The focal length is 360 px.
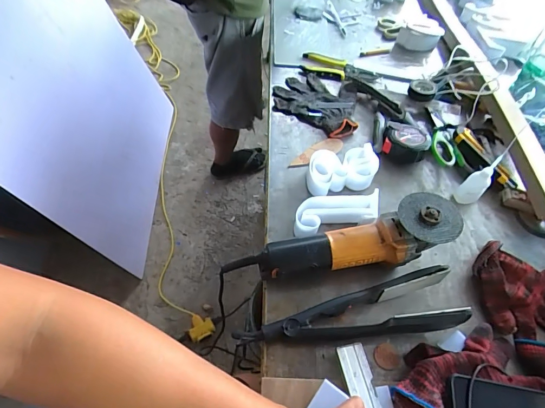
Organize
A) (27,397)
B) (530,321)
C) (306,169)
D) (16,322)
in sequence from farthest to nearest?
1. (306,169)
2. (530,321)
3. (27,397)
4. (16,322)

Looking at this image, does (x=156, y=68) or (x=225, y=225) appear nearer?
(x=225, y=225)

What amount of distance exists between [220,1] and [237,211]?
819 millimetres

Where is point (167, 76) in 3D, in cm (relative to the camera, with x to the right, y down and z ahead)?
(-52.5, -63.9, 182.0)

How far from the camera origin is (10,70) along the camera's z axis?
2.936 ft

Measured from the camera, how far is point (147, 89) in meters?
1.51

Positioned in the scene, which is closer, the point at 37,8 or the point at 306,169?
the point at 306,169

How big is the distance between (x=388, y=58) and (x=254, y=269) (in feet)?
2.65

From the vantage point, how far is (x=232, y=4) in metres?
0.83

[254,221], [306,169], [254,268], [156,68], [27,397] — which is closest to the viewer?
[27,397]

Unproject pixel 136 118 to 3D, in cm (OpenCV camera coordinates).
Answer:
(-53.3, -33.7, 143.4)

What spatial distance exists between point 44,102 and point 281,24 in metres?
0.67

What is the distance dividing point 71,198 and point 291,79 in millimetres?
694

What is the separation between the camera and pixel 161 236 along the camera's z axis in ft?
4.55

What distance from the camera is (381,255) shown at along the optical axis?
20.58 inches

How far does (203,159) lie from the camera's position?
1.61 m

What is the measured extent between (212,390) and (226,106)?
0.92 metres

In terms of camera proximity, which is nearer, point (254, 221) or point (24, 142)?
point (24, 142)

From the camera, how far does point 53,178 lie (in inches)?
38.41

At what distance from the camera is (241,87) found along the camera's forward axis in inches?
41.58

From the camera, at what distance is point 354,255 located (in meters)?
0.52

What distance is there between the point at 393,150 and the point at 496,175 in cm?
18.9

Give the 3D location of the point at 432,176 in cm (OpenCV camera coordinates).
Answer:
(30.4, -5.3, 69.5)
